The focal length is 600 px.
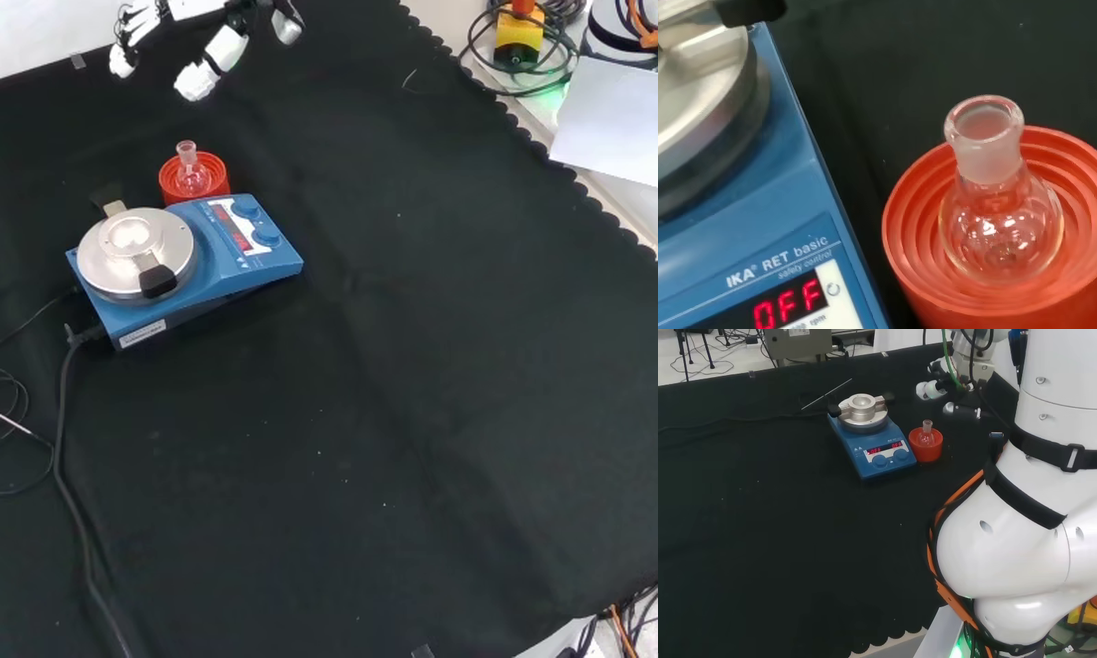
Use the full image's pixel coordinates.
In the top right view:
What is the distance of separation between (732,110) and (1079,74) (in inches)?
7.77

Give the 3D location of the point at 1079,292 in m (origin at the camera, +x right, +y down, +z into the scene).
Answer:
(0.068, 0.043, 0.202)

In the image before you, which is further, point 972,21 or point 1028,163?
point 972,21

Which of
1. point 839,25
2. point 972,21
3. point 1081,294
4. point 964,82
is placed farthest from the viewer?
point 839,25

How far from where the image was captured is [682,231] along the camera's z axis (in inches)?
10.01

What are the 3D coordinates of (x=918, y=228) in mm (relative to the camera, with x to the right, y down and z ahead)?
(17, 27, 254)

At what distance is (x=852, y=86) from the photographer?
1.301 feet

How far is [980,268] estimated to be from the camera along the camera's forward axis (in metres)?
0.231

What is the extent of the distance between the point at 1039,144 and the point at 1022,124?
64 millimetres

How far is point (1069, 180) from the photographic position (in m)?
0.247

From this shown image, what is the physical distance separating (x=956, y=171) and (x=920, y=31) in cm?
21.8

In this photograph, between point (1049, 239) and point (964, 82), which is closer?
point (1049, 239)

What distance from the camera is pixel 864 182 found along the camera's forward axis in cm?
33.3

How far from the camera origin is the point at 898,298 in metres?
0.274

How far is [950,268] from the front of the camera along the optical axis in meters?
0.237

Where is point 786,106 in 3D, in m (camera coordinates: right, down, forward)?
(-0.045, -0.029, 0.303)

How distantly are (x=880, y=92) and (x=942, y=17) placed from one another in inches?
3.21

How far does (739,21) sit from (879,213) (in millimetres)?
116

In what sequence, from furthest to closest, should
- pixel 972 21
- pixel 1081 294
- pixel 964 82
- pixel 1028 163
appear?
1. pixel 972 21
2. pixel 964 82
3. pixel 1028 163
4. pixel 1081 294

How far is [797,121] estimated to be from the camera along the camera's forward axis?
291 millimetres

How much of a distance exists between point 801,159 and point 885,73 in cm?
14.9

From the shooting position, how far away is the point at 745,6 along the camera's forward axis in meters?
0.267

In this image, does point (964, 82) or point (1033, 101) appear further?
point (964, 82)
